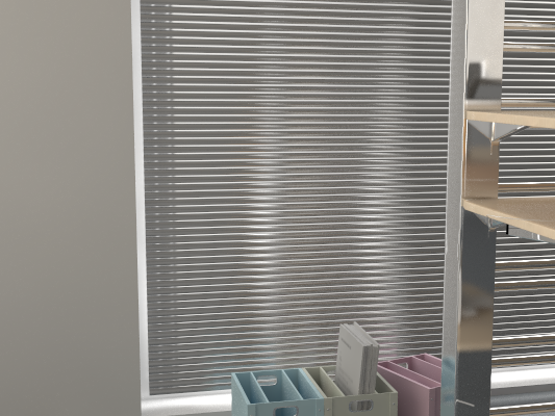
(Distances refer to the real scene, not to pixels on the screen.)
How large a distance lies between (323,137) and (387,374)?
666mm

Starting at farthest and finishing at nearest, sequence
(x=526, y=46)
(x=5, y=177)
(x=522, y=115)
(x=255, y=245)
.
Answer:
1. (x=255, y=245)
2. (x=5, y=177)
3. (x=526, y=46)
4. (x=522, y=115)

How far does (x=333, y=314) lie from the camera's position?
261 centimetres

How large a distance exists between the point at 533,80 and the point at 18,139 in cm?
143

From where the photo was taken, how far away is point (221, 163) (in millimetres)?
2485

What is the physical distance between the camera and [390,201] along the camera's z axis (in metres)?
2.60

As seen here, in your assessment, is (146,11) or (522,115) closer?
(522,115)

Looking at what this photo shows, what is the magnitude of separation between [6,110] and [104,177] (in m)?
0.28

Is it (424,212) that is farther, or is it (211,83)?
(424,212)

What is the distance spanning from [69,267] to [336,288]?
0.73m

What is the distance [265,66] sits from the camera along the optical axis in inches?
97.4

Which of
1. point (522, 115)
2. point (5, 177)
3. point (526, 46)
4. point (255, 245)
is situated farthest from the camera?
point (255, 245)

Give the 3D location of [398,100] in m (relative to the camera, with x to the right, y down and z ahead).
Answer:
(0.34, -0.30, 2.57)

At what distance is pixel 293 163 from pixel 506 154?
0.63 m

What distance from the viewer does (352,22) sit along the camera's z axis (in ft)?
8.21

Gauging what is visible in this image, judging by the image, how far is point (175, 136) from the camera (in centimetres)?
245

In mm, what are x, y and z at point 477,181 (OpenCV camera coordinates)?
(360, -48, 1645)

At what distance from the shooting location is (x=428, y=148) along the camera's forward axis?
2.60m

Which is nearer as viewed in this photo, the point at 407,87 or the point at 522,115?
the point at 522,115

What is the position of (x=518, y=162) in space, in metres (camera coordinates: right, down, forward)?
(0.70, -0.13, 2.67)

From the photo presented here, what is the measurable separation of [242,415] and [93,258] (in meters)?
0.56

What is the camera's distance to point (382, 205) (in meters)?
2.59

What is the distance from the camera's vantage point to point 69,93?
2317 mm
